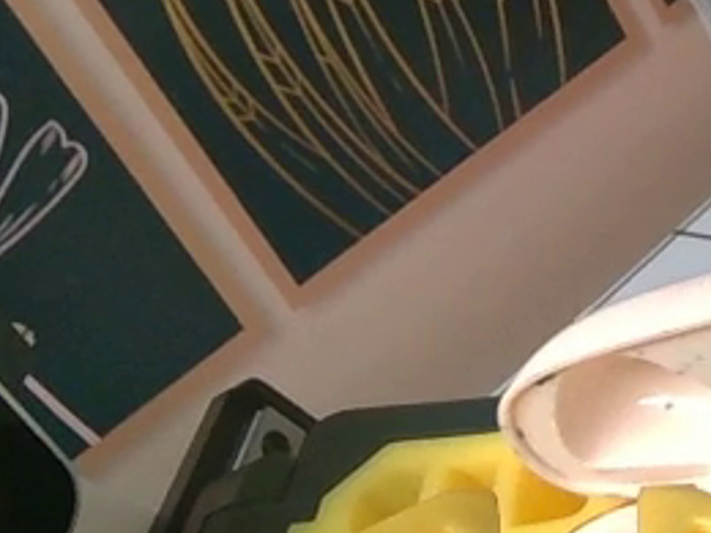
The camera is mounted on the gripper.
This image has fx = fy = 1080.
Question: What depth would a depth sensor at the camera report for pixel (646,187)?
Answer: approx. 80.4 centimeters

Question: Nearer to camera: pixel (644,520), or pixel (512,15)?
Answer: pixel (644,520)

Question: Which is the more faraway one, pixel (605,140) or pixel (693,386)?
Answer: pixel (605,140)

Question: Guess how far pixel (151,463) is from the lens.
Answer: approx. 70.3 centimeters

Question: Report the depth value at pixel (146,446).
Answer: approx. 70.1 centimeters

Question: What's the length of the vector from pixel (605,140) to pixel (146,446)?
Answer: approx. 38.0 centimeters

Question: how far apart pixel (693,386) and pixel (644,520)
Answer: approx. 3.4 centimeters

